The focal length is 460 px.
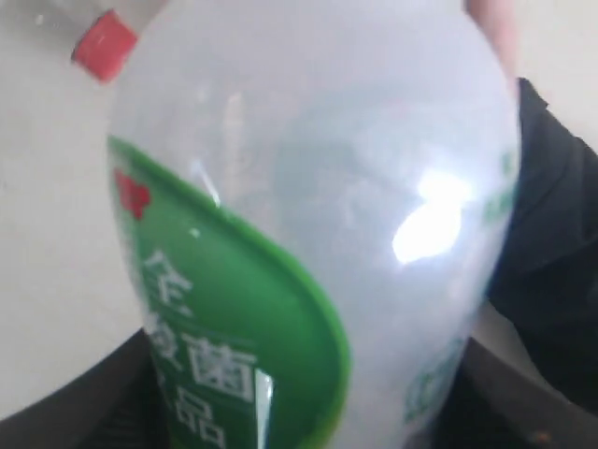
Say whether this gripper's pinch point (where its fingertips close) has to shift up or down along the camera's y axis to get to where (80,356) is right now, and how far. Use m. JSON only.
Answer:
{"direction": "down", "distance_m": 0.063}

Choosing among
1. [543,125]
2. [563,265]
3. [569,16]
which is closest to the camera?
[543,125]

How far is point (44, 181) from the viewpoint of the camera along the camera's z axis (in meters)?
0.271

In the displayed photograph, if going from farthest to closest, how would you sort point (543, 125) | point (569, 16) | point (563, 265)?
point (569, 16) > point (563, 265) > point (543, 125)

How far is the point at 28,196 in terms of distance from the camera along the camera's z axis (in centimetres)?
27.1

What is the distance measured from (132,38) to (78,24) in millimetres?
54

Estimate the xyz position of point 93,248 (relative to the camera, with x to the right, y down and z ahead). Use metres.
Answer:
(-0.125, 0.025, 0.285)

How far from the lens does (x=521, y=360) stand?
37.1 centimetres

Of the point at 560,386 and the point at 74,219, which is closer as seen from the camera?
the point at 74,219

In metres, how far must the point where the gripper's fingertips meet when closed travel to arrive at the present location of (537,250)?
0.215

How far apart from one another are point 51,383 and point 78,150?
0.488ft

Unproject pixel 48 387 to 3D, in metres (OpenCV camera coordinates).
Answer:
(-0.158, 0.114, 0.294)

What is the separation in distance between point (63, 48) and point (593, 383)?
39.9 cm

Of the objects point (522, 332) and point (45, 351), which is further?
point (522, 332)

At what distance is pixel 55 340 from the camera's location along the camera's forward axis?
29.0cm

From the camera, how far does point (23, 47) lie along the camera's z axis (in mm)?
256

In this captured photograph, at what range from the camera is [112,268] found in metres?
0.289

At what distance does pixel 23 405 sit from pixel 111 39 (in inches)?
9.18

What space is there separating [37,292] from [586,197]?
1.075 ft

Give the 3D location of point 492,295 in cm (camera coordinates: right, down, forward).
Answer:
(13.8, 6.2, 32.7)

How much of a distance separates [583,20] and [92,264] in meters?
0.373

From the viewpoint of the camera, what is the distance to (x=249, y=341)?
67 mm

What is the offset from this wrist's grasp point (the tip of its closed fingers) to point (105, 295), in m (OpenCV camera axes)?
(-0.120, 0.024, 0.171)

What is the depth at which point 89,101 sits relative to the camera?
26.8 centimetres

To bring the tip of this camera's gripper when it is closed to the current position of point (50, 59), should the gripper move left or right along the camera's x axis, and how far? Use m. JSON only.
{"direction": "left", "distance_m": 0.137}

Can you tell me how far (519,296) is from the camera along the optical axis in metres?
0.312
